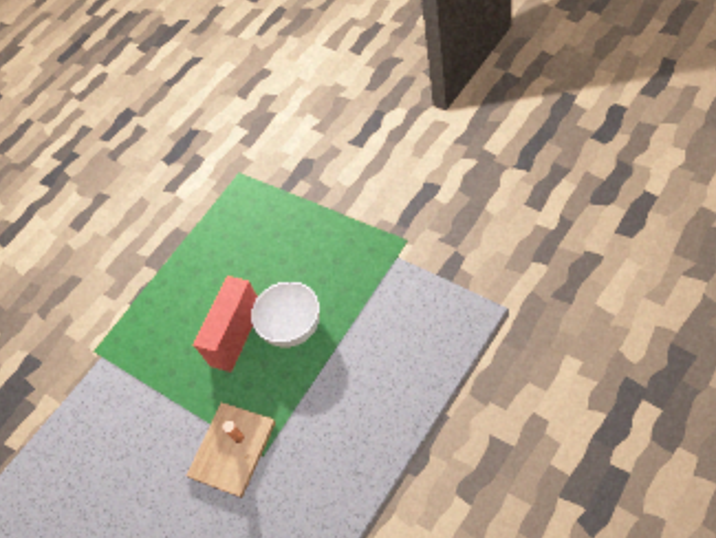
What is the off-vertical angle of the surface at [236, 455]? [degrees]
90

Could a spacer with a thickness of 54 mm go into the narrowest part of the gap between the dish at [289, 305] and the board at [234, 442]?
yes

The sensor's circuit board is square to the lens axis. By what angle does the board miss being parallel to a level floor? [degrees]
34

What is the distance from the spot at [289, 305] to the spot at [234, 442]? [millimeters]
227

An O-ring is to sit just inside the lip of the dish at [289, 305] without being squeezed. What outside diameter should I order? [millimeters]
98

